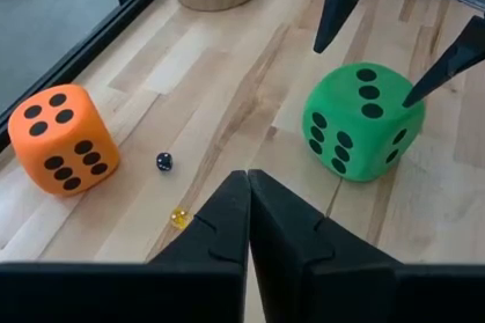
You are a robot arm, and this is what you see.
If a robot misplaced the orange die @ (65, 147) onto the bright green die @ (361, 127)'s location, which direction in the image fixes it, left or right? Left
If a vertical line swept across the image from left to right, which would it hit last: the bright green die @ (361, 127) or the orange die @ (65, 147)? The bright green die
